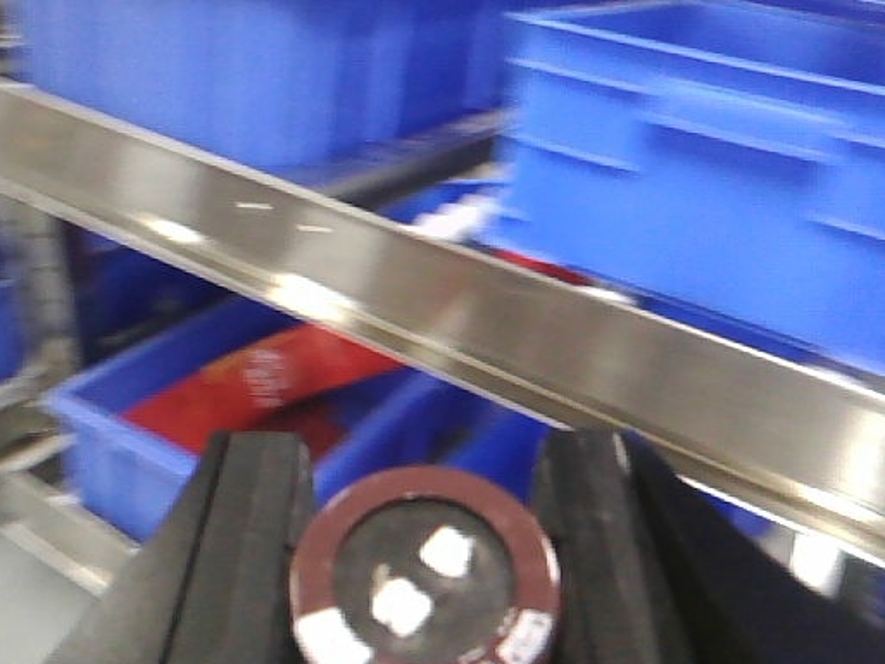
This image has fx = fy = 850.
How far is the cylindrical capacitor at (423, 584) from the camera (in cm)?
9.1
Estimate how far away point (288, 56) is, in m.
0.629
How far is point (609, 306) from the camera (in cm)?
52.2
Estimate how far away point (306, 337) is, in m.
1.115
